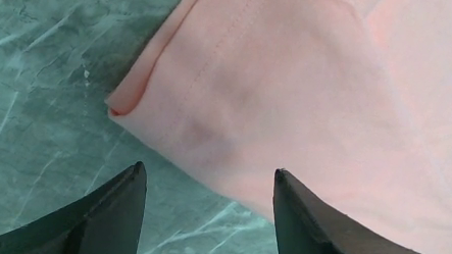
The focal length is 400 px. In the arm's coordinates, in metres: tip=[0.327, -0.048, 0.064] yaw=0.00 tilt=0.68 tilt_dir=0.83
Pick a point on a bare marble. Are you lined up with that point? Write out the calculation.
Bare marble: at (2, 36)
Going straight down, the gripper lands at: (160, 127)
Gap right in the image ≈ -0.059 m
Gap up in the image ≈ 0.048 m
Image right, in the arm's axes = (cos(yaw), sin(yaw)) = (cos(0.00), sin(0.00)) = (1.000, 0.000)
Image up, in the arm's axes = (-sin(yaw), cos(yaw)) = (0.000, 1.000)
Move = gap right × image right + gap up × image up = -0.059 × (1.000, 0.000) + 0.048 × (0.000, 1.000) = (-0.059, 0.048) m
Goal = tip + move = (0.327, -0.048) + (-0.059, 0.048) = (0.268, 0.000) m
Length of the move = √((-0.059)² + 0.048²) = 0.076 m
Lined up (within 0.02 m)? 0.076 ≥ 0.02, so no
